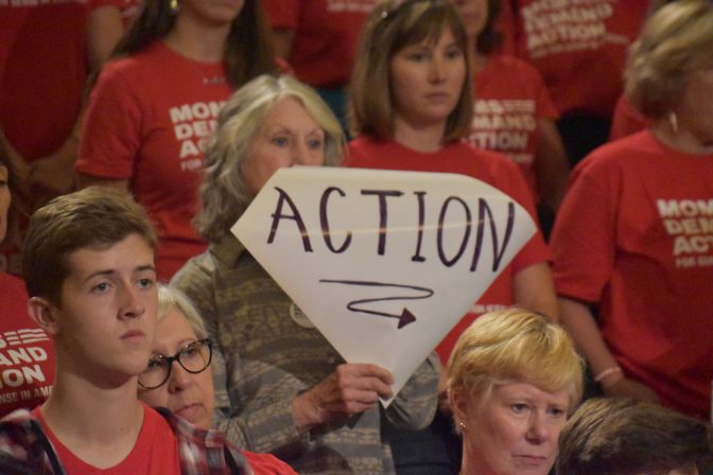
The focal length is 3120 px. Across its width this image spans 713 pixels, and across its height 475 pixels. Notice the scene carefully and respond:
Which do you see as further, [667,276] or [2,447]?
[667,276]

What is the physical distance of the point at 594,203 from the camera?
8.95 metres

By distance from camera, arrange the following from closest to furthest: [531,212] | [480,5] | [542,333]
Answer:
1. [542,333]
2. [531,212]
3. [480,5]

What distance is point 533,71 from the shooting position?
10.4 m

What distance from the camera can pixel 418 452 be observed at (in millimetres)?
7594

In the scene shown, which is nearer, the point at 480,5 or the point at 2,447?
the point at 2,447

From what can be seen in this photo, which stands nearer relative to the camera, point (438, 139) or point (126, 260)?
point (126, 260)

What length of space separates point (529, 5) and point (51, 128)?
91.7 inches

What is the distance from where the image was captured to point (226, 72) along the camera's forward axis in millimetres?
9055

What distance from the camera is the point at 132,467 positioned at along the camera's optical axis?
5.21 metres

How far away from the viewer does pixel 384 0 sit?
892 centimetres

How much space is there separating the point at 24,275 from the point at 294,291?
1339 mm

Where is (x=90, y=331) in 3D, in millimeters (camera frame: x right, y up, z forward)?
(-448, -158, 5250)

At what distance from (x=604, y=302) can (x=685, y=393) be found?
1.26 feet

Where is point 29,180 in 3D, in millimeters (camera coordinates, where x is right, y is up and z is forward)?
(-924, 160, 8805)

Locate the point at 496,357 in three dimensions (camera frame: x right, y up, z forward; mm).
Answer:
(287, -248, 6414)

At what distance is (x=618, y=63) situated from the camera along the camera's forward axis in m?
10.9

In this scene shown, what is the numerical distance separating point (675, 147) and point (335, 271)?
2.53 meters

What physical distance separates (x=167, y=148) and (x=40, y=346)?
188 cm

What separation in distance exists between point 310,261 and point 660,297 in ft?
7.52

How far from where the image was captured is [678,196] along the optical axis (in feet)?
29.2

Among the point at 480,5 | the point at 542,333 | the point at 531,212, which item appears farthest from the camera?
the point at 480,5

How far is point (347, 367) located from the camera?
6.74m
